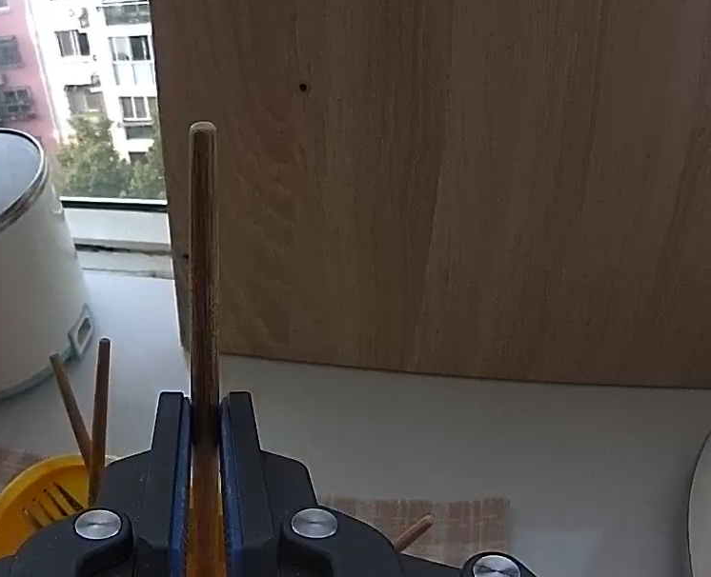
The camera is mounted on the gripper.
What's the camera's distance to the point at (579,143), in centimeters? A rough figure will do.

33 centimeters

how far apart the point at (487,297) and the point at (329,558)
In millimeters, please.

337 millimeters

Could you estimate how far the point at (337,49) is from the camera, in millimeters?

309 millimeters

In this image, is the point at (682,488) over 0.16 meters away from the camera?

yes

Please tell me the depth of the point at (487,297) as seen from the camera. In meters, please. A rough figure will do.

0.40 meters

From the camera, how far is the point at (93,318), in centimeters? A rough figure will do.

44 centimeters

